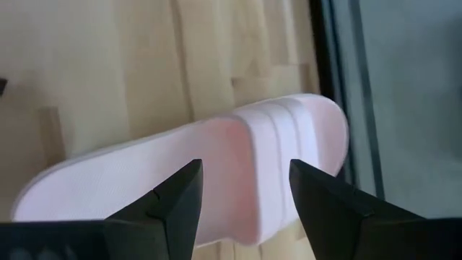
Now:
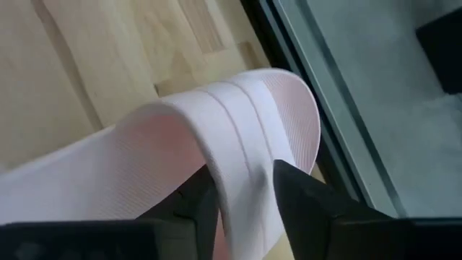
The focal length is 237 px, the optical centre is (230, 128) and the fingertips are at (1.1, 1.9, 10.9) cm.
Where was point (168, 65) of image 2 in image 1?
[245, 67]
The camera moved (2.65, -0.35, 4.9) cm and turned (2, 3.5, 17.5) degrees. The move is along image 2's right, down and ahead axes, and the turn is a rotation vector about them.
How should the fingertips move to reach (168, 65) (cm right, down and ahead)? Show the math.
Same point in image 1: (245, 67)
Lens distortion: small
With the camera's turn undone = (245, 67) rotated by (-2, -3.5, -17.5) degrees = (213, 76)
Shift in x = 213 - 168 = 45 px
Pixels from centre = 213 - 230 = -17 px
Depth = (focal length * move right - pixels from centre * move ahead) / shift = (237 * 2.65 - (-17) * 4.9) / 45 = (628.05 - (-83.3)) / 45 = 711.35 / 45 = 15.8 cm
Right of the camera = (x - centre x) * depth / focal length = (168 - 230) * 15.8 / 237 = -4.1 cm
Down from the camera = (y - centre y) * depth / focal length = (65 - 128) * 15.8 / 237 = -4.2 cm
From the fingertips = (right, down, depth) - fingertips = (-4.1, -4.2, 15.8) - (1.1, 1.9, 10.9) = (-5.2, -6.1, 4.9) cm
Between the fingers? no
